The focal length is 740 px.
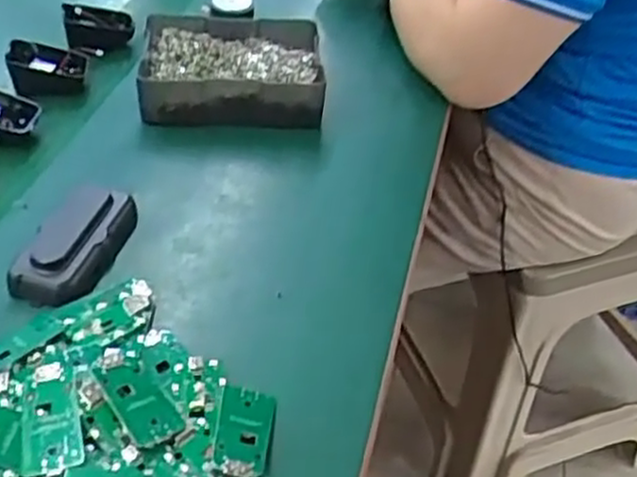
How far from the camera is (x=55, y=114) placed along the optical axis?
0.654 metres

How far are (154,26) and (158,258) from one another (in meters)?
0.262

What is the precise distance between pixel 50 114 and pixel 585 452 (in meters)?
0.940

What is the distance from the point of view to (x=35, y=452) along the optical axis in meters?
0.395

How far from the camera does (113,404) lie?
412 millimetres

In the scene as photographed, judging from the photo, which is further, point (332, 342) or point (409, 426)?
point (409, 426)

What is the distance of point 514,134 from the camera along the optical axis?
0.817 metres

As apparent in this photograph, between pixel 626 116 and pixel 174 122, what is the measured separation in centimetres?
45.7

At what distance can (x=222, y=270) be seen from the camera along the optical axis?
0.530m

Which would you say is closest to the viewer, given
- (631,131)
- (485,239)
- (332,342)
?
(332,342)

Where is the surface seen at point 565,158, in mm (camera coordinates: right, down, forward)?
(266, -86, 806)

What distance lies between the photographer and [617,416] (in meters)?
1.134

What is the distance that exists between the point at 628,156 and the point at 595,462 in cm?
63.1

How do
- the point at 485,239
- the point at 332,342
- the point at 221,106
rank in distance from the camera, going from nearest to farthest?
1. the point at 332,342
2. the point at 221,106
3. the point at 485,239

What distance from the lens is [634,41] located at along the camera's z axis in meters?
0.733

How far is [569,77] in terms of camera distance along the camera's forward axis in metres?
0.756

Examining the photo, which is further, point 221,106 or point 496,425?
point 496,425

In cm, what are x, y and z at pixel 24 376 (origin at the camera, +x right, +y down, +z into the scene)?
(-17.3, 8.1, 43.3)

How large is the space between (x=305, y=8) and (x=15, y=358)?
63.4cm

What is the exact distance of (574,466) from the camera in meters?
1.219

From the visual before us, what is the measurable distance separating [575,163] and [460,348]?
0.707 meters

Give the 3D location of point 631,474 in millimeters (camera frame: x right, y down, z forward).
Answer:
(526, 397, 1256)

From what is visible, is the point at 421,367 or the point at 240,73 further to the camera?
the point at 421,367
